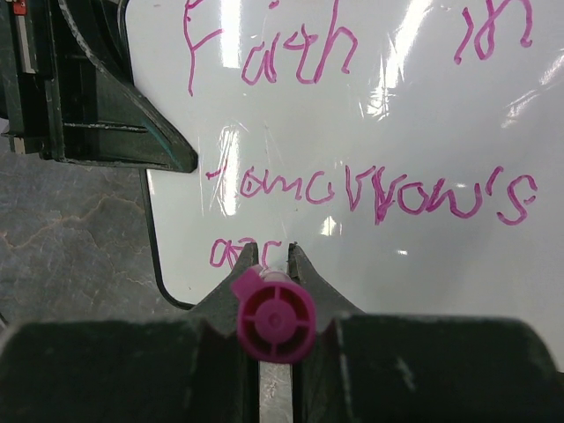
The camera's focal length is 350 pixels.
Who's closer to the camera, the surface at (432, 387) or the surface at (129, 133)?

The surface at (432, 387).

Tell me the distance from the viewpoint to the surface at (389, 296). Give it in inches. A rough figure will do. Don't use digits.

Eight inches.

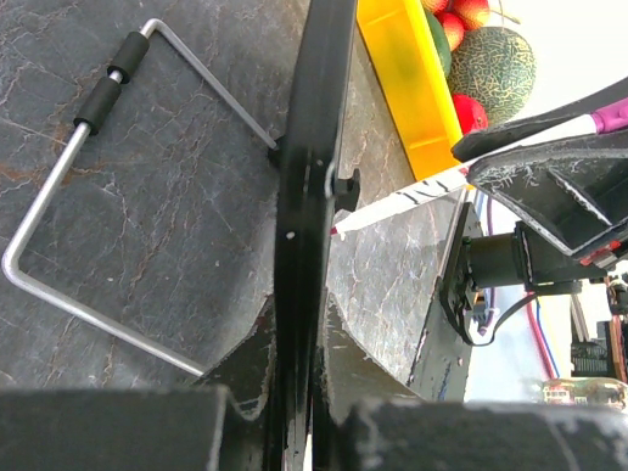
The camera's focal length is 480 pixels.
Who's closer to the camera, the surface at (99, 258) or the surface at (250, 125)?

The surface at (99, 258).

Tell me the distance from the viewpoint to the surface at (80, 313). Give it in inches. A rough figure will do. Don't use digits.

Seven inches.

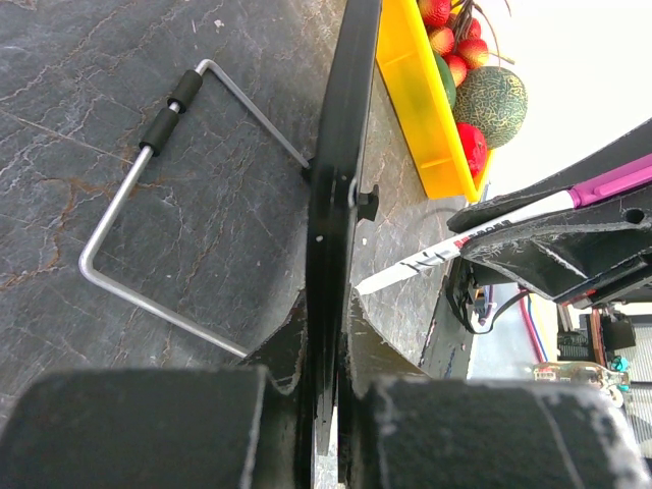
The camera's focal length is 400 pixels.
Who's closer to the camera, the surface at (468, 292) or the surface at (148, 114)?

The surface at (148, 114).

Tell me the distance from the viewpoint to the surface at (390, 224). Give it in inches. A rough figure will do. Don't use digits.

Sixteen inches.

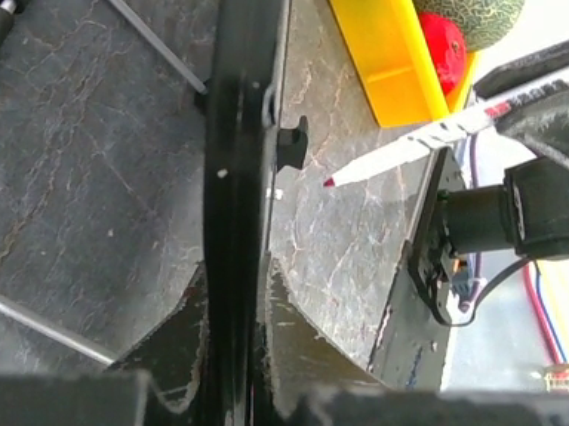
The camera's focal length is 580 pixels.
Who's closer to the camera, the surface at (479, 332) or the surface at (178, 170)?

The surface at (178, 170).

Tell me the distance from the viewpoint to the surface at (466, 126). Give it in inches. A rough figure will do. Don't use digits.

Nine inches.

